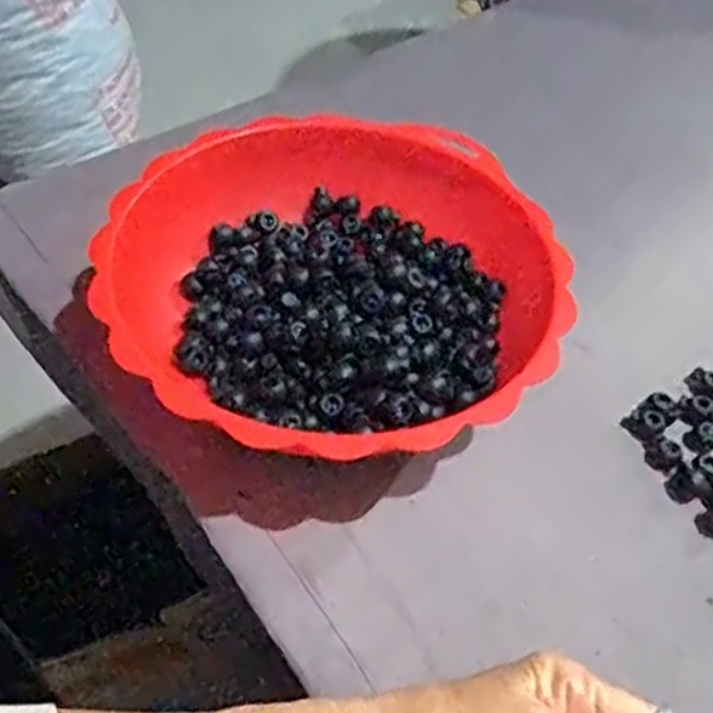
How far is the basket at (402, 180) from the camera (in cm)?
46.2
